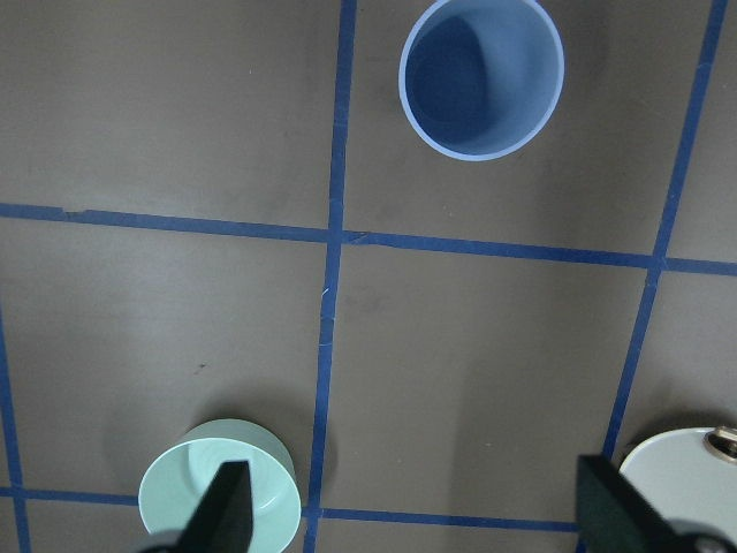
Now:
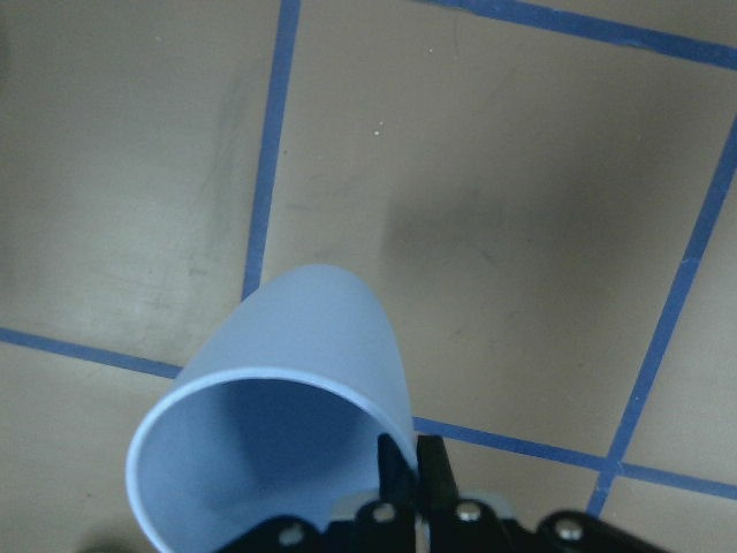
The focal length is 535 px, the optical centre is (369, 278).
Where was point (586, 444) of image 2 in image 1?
[635, 245]
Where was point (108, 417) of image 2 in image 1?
[219, 282]
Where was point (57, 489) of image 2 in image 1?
[174, 361]
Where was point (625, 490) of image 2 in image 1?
[672, 282]
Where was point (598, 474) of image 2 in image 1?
[646, 271]
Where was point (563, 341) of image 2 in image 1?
[608, 153]
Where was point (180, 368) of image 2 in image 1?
[281, 225]
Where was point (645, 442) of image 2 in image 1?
[683, 236]
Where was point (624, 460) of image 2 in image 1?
[667, 255]
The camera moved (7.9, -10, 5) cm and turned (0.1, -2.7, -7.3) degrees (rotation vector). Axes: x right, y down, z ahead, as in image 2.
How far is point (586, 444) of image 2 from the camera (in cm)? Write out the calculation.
Match in image 1: (635, 245)
Lens distortion: small
Without the rotation = (635, 245) rotated by (-0.1, 2.7, 7.3) degrees = (669, 282)
Shift in y = 282 − 444 = -162 px
Pixels from centre = 282 − 278 = 4 px
Depth = (focal length × move down − pixels from centre × move ahead) / shift = (535 × (-10) − 4 × 5) / (-162) = (-5350 − 20) / (-162) = -5370 / (-162) = 33.1 cm
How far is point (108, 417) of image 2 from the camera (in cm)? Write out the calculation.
Match in image 1: (219, 282)
Lens distortion: small
Without the rotation = (219, 282) rotated by (-0.1, 2.7, 7.3) degrees = (246, 266)
Shift in y = 266 − 417 = -151 px
Pixels from centre = 266 − 278 = -12 px
Depth = (focal length × move down − pixels from centre × move ahead) / shift = (535 × (-10) − (-12) × 5) / (-151) = (-5350 − (-60)) / (-151) = -5290 / (-151) = 35.0 cm
